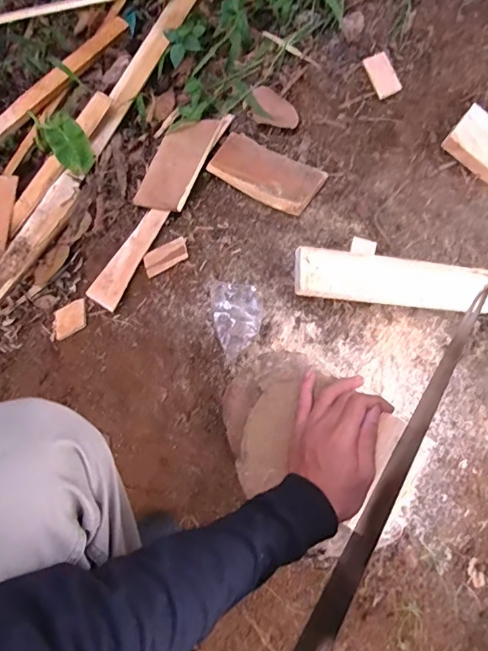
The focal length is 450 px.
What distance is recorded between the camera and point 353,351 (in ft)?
2.126

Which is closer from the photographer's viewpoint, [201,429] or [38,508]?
[38,508]

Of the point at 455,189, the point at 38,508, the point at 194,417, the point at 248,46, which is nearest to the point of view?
the point at 38,508

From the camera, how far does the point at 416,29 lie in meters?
0.719

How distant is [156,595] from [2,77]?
1.130 meters

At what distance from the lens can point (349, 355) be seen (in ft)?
2.123

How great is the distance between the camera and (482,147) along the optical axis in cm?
67.1

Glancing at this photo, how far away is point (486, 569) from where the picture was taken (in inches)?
28.07

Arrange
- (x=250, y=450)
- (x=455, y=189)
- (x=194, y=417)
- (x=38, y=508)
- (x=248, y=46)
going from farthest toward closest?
(x=248, y=46) > (x=455, y=189) > (x=194, y=417) > (x=250, y=450) > (x=38, y=508)

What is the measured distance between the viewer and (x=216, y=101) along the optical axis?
2.650ft

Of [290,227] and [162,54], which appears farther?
[162,54]

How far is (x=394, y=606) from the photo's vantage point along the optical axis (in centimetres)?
67.9

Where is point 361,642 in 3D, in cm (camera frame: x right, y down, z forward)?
(17.3, 46.7, 67.9)

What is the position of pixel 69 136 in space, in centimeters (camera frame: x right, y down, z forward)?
(-32.9, -35.5, 83.6)

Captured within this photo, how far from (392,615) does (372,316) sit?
445mm

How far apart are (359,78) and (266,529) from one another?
69.2 cm

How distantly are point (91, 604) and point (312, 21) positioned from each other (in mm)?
869

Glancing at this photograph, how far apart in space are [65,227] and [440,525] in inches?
31.36

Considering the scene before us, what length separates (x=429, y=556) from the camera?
674mm

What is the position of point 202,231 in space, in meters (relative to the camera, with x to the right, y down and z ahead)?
(-0.067, -0.151, 0.724)

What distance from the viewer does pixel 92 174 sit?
33.63 inches

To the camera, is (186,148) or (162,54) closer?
(186,148)

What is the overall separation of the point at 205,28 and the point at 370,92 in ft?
1.149
